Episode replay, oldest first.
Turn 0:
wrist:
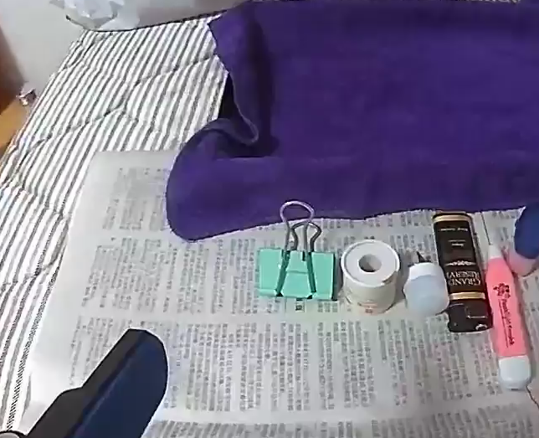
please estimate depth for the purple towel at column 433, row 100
0.373 metres
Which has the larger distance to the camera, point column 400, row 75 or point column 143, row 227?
point column 400, row 75
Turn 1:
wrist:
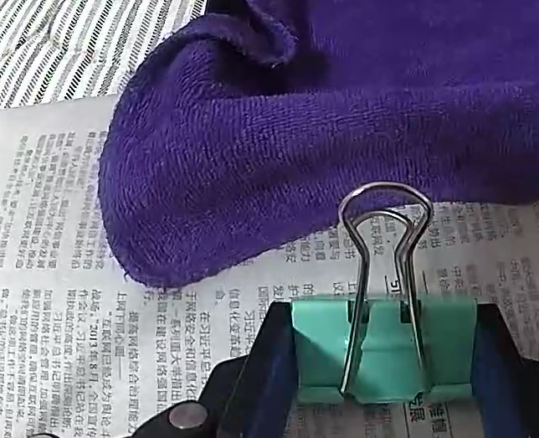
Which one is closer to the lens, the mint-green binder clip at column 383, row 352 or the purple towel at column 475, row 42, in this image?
the mint-green binder clip
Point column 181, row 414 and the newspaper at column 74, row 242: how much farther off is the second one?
0.071 metres
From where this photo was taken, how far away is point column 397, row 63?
0.168 metres
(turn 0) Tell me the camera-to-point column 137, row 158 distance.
0.366 metres
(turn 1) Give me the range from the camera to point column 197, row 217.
0.133 metres
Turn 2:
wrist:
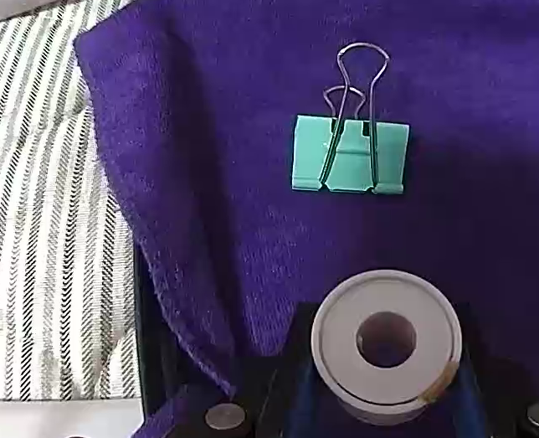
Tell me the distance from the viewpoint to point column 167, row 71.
0.180 metres
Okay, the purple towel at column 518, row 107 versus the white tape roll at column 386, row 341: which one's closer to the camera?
the white tape roll
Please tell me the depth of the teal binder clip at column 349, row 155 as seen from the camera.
0.182 metres
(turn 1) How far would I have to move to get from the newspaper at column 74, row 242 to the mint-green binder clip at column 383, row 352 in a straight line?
0.098 metres
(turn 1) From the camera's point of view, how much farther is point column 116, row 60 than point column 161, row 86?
0.073 metres
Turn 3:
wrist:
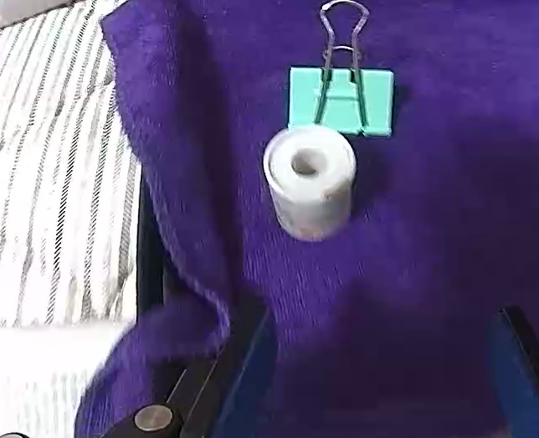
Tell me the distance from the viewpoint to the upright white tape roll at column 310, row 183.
0.164 metres
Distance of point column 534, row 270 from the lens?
0.171 metres
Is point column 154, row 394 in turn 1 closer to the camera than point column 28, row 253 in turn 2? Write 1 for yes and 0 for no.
1
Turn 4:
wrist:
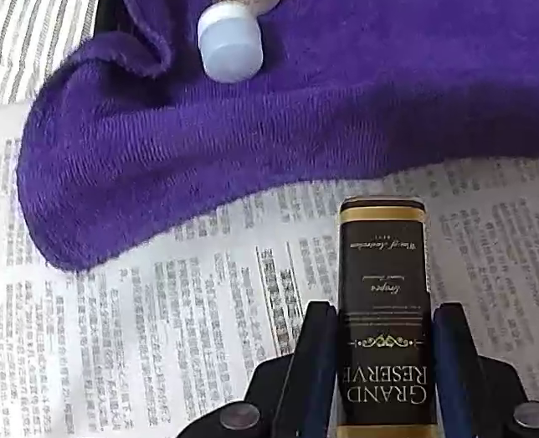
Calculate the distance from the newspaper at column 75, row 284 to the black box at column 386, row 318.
0.103 metres
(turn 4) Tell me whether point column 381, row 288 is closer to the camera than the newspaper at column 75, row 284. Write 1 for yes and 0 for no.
1
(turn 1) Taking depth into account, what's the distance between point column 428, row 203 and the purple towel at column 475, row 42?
0.078 metres
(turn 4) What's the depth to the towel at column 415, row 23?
0.199 metres
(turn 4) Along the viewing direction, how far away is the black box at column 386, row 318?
0.118 metres
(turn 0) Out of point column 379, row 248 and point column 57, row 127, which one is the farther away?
point column 57, row 127
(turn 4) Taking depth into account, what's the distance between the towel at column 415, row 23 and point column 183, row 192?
0.121 metres
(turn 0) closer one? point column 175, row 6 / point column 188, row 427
point column 188, row 427
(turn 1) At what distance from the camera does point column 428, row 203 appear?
0.133 metres
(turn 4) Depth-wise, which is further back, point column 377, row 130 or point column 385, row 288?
point column 377, row 130
